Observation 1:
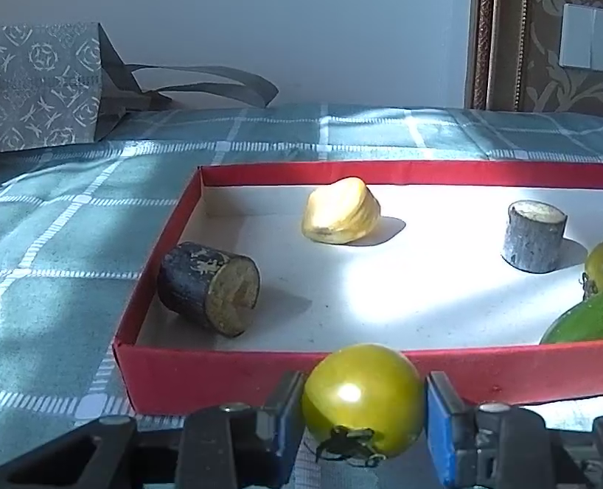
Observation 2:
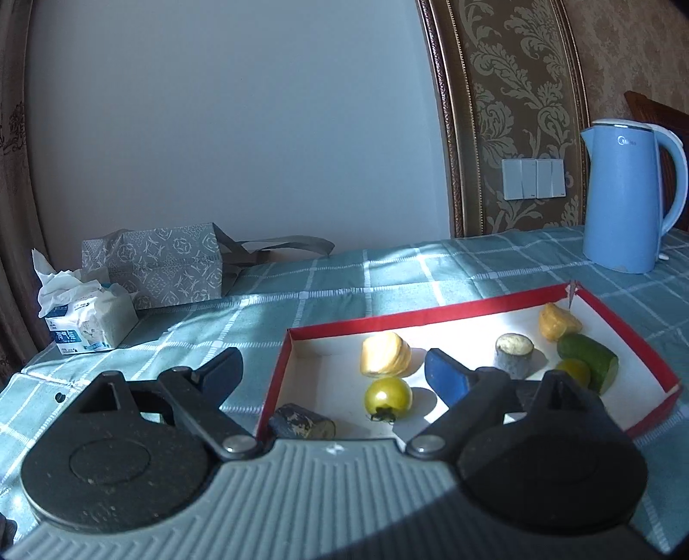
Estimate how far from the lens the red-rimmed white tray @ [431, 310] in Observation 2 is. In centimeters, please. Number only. 30.1
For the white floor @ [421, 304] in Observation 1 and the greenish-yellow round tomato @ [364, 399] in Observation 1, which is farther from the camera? white floor
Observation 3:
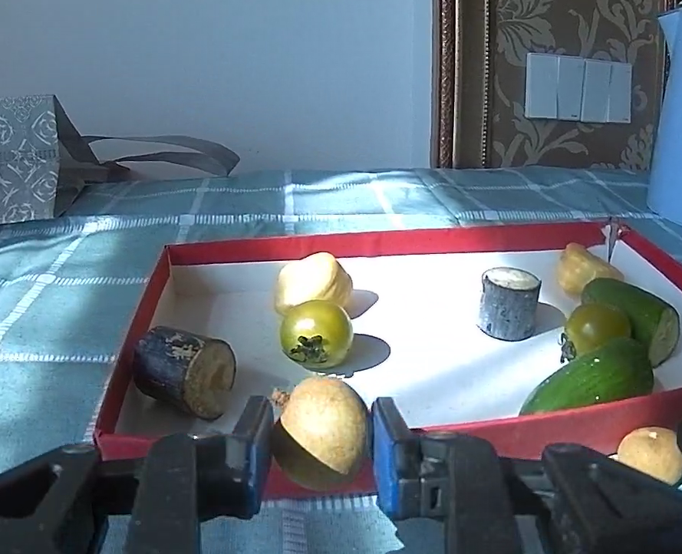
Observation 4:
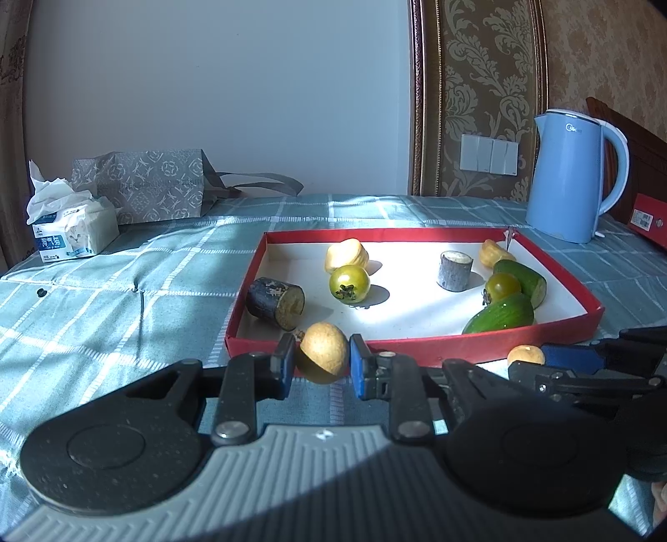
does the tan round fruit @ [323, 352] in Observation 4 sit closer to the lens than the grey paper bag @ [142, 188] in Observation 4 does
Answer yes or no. Yes.
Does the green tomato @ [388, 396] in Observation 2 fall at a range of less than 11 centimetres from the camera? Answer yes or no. No.
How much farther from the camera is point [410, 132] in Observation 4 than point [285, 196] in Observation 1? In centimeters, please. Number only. 29.6
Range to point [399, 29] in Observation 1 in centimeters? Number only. 71.5
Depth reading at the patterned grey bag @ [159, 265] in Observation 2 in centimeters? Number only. 46.4
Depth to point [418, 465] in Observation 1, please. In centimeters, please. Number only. 17.6
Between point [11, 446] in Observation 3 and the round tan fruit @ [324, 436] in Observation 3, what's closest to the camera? round tan fruit @ [324, 436] in Observation 3
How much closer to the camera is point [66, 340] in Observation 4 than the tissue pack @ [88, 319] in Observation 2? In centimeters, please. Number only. 13.4
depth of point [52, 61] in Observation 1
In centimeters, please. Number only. 47.5
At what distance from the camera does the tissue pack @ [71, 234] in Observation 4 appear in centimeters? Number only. 34.8
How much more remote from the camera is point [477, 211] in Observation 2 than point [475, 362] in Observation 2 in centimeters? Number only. 36.4
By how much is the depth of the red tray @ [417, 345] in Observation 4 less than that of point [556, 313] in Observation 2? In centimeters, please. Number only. 6.9
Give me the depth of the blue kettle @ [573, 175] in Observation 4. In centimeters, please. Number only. 39.2
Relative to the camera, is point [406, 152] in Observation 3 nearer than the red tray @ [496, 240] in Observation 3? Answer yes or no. No.
